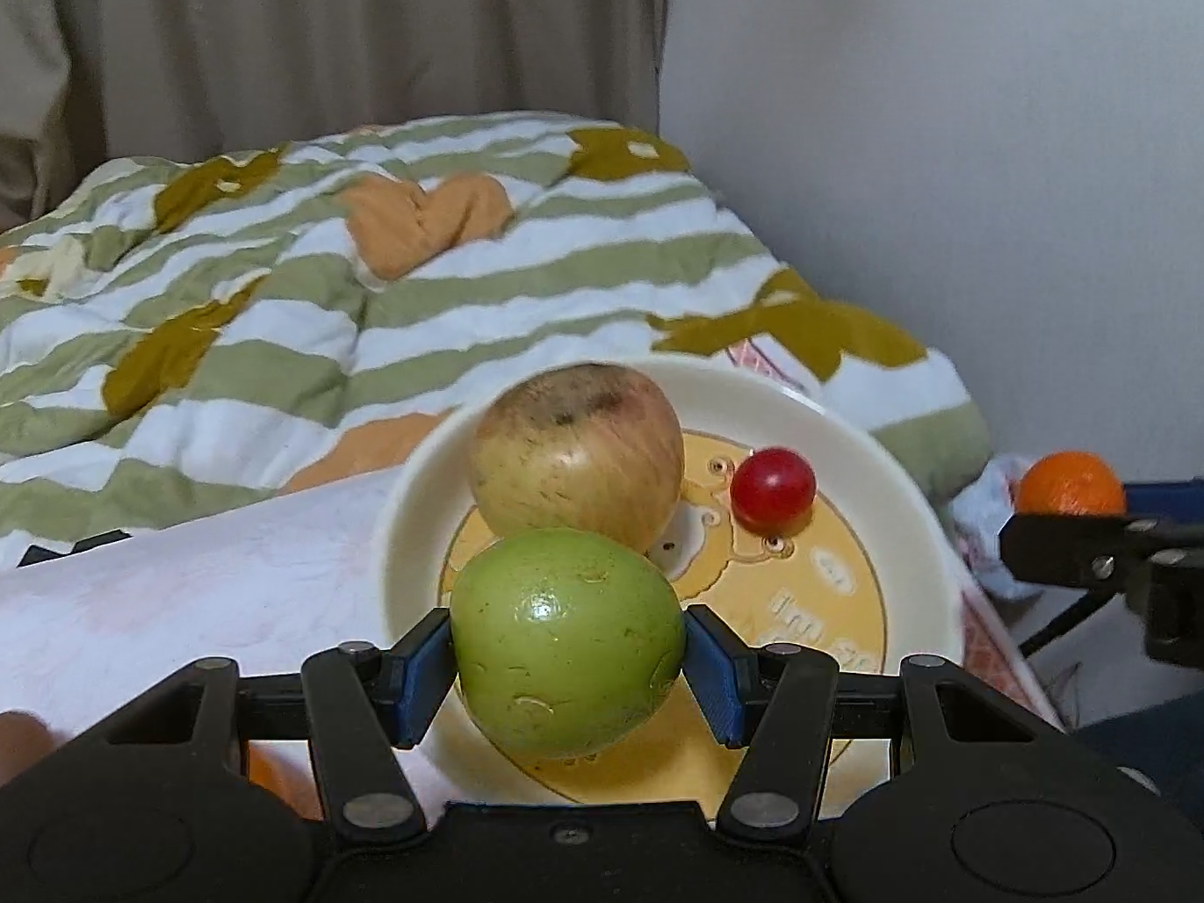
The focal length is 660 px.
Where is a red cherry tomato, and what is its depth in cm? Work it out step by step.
Position in the image: (775, 485)
Edge pixels: (773, 447), (773, 536)
Size in the image = 536 − 447 = 89 px
True size ≈ 3.4 cm
Depth = focal length × true size ÷ size in the image = 660 × 3.4 ÷ 89 = 25.2 cm
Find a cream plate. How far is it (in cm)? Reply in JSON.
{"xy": [863, 588], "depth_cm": 23.1}
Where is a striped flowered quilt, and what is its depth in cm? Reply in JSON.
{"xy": [219, 335], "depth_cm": 56.6}
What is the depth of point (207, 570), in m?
0.233
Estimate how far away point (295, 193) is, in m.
0.822
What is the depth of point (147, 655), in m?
0.206
